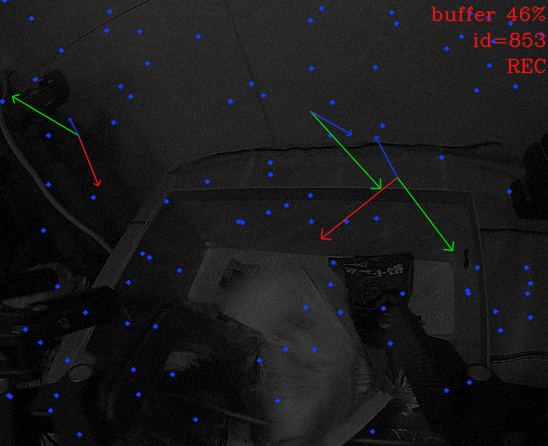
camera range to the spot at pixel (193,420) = 23.8 centimetres
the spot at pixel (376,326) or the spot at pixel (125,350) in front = the spot at pixel (125,350)
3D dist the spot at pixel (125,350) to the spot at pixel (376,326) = 23.4 centimetres
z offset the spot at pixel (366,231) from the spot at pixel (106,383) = 24.5 centimetres
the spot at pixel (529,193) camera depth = 29.9 centimetres
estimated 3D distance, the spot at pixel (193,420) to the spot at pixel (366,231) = 24.8 centimetres
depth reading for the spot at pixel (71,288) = 74.8 centimetres
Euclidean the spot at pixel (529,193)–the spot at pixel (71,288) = 100.9 centimetres
